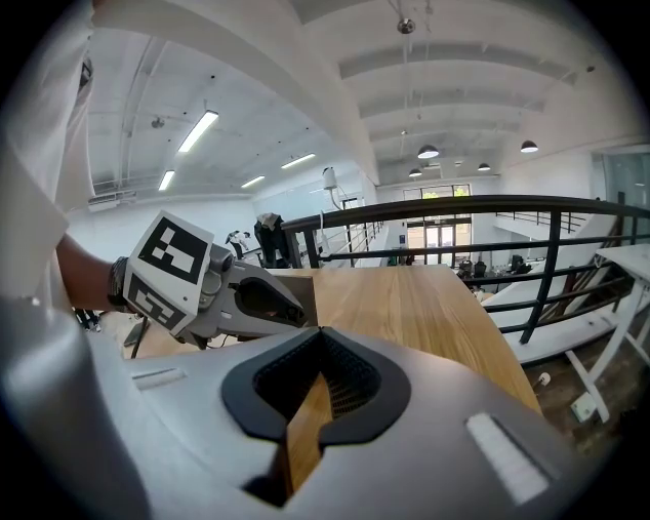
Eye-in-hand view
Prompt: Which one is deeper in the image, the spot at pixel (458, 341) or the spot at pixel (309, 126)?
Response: The spot at pixel (309, 126).

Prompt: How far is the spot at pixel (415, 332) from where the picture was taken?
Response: 10.5 in.

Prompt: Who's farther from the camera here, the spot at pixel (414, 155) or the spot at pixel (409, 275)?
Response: The spot at pixel (414, 155).

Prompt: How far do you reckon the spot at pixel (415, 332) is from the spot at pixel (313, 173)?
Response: 207.4 in.

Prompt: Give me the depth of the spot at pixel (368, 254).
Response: 32.5 in.

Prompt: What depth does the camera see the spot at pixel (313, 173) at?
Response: 181.4 in.

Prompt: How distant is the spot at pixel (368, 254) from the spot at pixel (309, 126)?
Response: 163.5 in.

